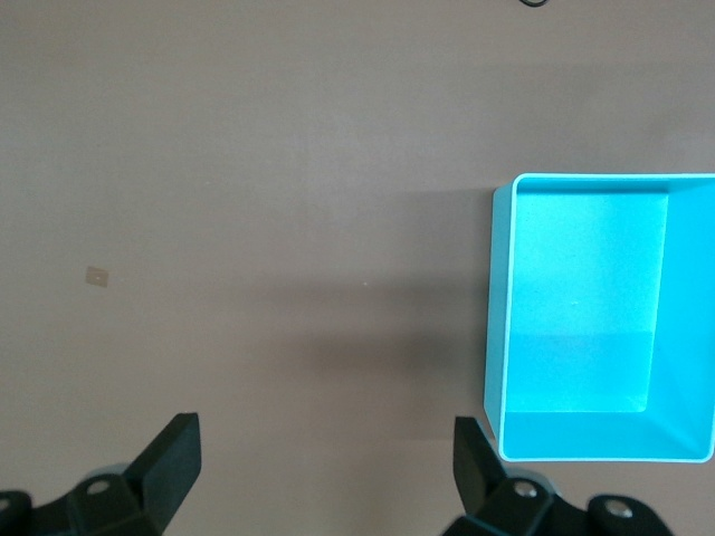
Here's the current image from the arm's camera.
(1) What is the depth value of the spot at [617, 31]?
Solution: 51.1cm
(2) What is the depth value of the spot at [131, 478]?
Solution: 11.4cm
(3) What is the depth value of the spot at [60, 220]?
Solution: 55.6cm
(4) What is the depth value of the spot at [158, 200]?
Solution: 55.0cm
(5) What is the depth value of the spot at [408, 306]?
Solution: 56.4cm
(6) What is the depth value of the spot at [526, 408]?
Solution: 58.1cm
